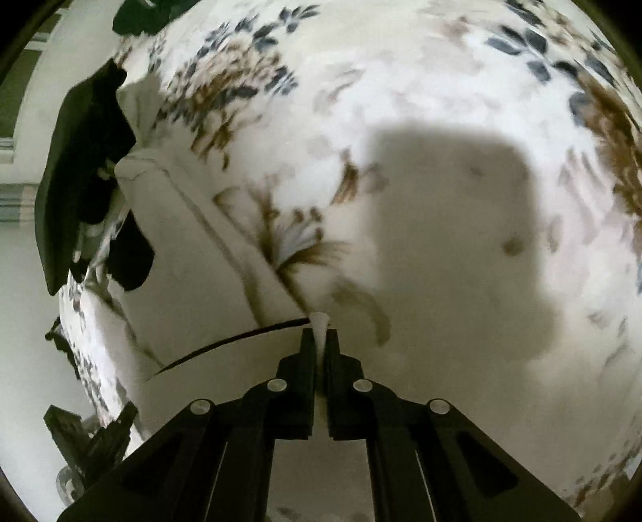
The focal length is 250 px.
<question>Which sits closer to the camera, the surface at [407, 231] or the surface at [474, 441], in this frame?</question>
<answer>surface at [474, 441]</answer>
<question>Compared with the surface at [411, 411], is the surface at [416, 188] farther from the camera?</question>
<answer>Yes</answer>
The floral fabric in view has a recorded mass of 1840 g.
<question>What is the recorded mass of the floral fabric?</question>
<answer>1840 g</answer>
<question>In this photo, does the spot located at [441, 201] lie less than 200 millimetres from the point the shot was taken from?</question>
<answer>Yes</answer>
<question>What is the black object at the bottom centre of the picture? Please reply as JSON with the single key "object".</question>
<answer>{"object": "robotic gripper"}</answer>
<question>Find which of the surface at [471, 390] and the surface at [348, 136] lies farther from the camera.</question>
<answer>surface at [348, 136]</answer>
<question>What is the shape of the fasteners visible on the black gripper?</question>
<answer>The fasteners are round.</answer>
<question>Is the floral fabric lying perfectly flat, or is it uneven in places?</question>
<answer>The floral fabric is uneven in places.</answer>
